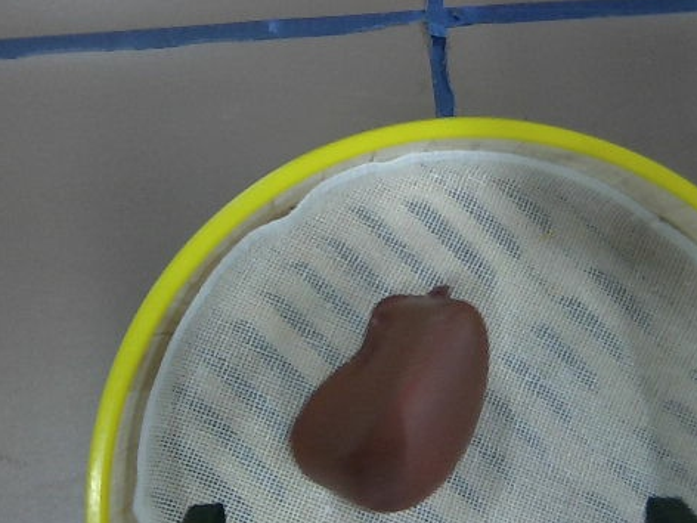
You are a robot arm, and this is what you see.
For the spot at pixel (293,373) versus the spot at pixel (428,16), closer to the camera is the spot at pixel (293,373).
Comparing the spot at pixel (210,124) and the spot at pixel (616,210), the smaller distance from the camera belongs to the spot at pixel (616,210).
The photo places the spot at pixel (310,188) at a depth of 21 centimetres.
